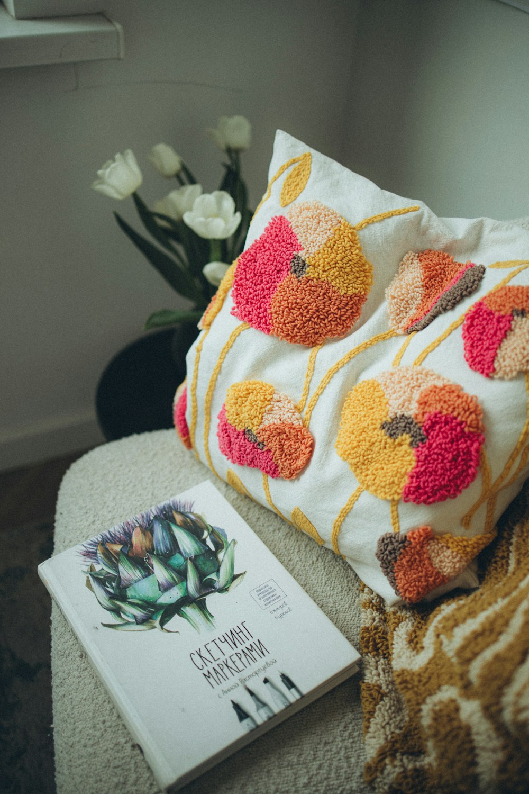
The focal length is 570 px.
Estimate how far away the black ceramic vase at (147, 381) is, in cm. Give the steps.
Edge pixels: (195, 323), (107, 440)
Physical size ≈ 28.5 cm
Size in the image = √((195 − 107)² + (440 − 323)²) = 146 px
Distance = focal length × physical size ÷ size in the image = 570 × 28.5 ÷ 146 = 111.3 cm
